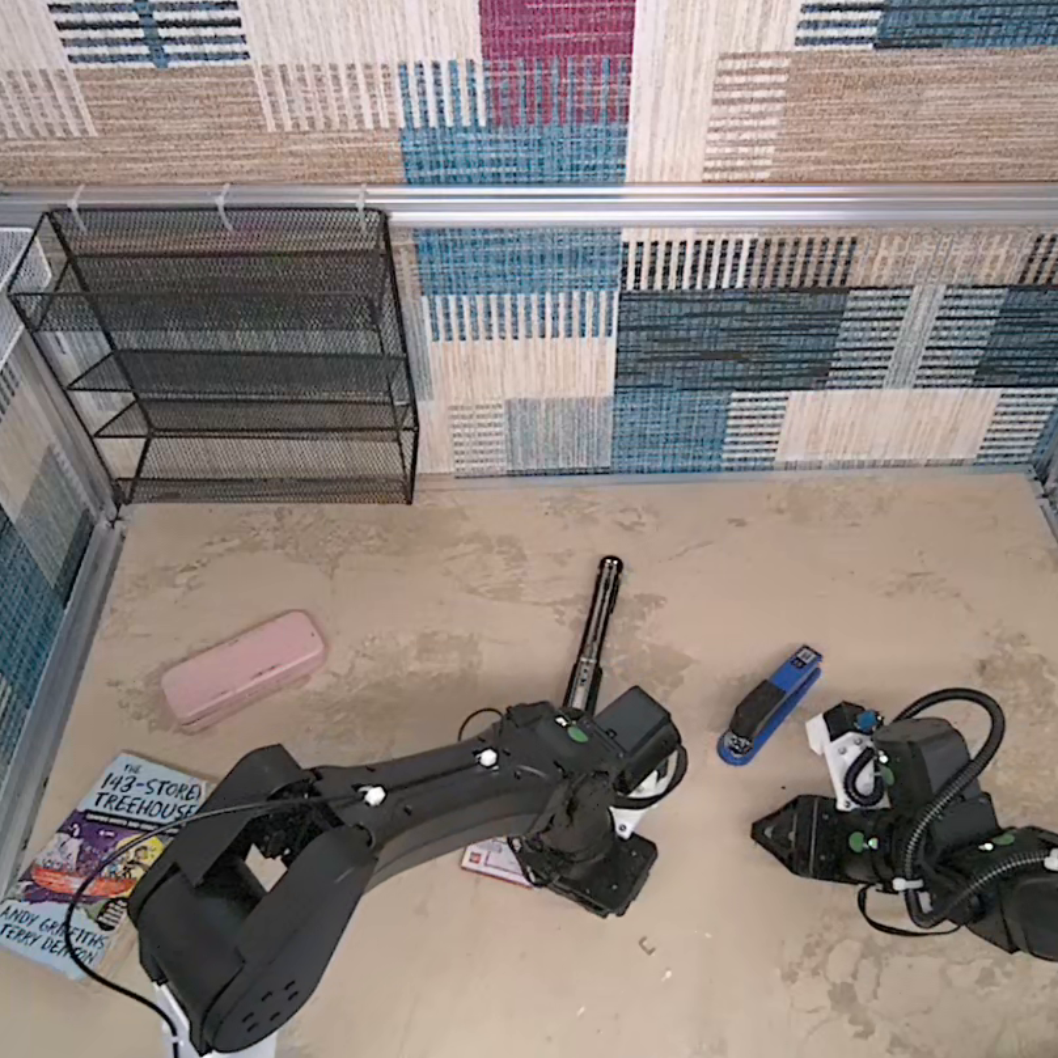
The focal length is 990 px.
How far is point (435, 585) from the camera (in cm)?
114.8
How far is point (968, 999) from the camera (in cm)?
84.8
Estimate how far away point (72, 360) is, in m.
1.117
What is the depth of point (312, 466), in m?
1.256
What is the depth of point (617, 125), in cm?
93.5
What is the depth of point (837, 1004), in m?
0.845
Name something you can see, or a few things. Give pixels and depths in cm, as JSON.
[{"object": "black mesh shelf rack", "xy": [219, 356], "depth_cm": 112.7}]
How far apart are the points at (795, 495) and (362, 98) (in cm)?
67.0
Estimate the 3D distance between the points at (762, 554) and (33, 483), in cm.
83.6
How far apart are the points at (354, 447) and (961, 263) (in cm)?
72.7
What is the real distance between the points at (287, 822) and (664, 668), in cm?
59.7
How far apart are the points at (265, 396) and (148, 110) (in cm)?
33.9
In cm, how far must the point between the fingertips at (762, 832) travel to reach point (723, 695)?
17.7
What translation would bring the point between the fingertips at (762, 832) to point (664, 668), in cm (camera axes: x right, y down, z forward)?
-7.0, -13.4, 16.4
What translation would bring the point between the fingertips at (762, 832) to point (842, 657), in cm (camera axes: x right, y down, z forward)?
12.3, -14.5, 16.8
